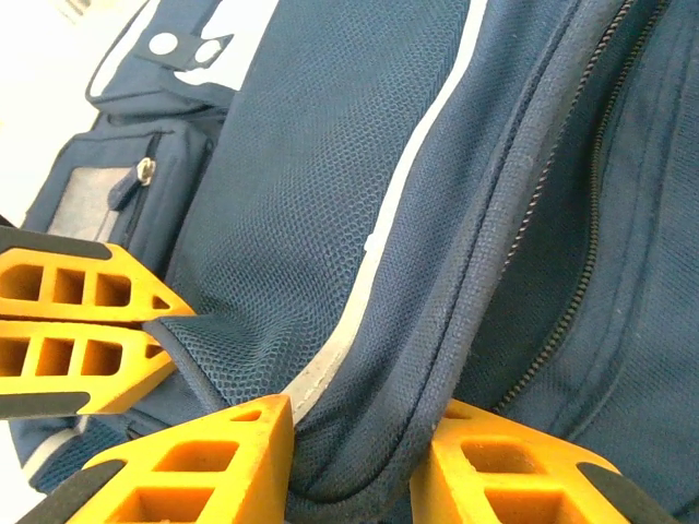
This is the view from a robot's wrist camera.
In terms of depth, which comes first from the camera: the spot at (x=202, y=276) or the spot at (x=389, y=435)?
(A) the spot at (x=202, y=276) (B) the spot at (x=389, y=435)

B

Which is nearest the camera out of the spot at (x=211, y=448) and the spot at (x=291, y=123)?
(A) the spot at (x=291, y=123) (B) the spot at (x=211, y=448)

B

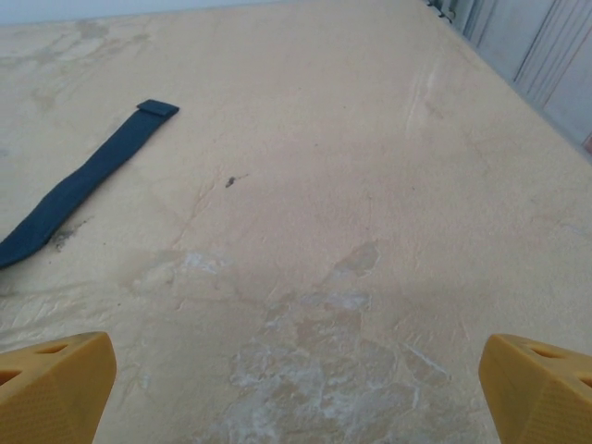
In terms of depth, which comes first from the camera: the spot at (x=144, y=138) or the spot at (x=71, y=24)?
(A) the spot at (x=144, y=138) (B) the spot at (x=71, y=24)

A

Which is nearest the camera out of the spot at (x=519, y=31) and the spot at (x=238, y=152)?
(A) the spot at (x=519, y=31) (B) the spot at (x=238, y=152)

B

